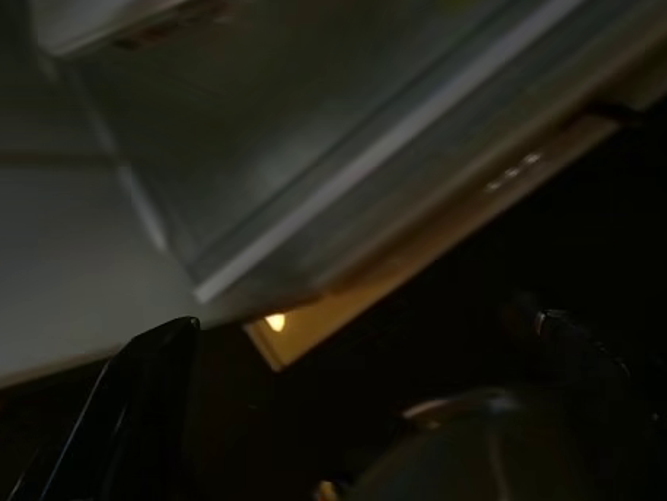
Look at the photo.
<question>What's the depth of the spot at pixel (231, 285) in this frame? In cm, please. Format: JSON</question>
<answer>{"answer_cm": 40.3}</answer>
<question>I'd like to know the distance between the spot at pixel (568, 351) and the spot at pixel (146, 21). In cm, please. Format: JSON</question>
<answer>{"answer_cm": 31.6}</answer>
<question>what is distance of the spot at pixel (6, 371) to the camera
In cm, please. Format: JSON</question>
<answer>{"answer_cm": 30.3}</answer>
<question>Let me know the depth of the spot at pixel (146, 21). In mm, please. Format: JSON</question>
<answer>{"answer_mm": 333}</answer>
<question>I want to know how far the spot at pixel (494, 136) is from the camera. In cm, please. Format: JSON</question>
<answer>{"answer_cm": 52.9}</answer>
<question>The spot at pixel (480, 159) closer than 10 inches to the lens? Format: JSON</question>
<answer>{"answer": false}</answer>
